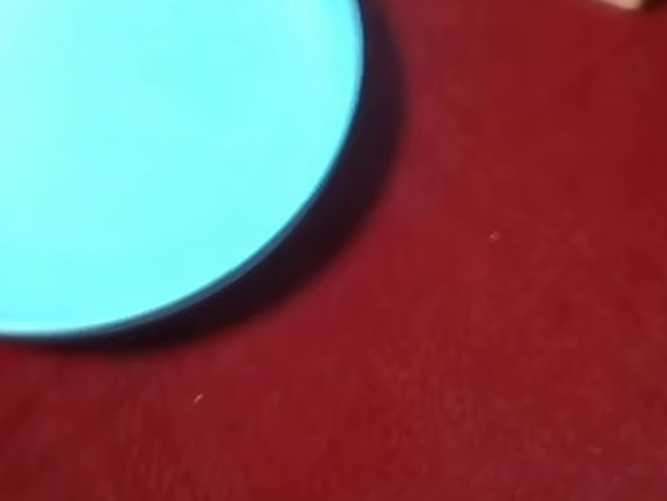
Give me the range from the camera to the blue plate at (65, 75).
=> That's 459 millimeters.
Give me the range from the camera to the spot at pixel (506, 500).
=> That's 388 millimeters.
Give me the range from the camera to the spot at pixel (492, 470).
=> That's 391 millimeters.
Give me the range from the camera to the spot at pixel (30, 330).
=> That's 388 millimeters.
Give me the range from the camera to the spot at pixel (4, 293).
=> That's 421 millimeters.
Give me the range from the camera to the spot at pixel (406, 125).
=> That's 441 millimeters.
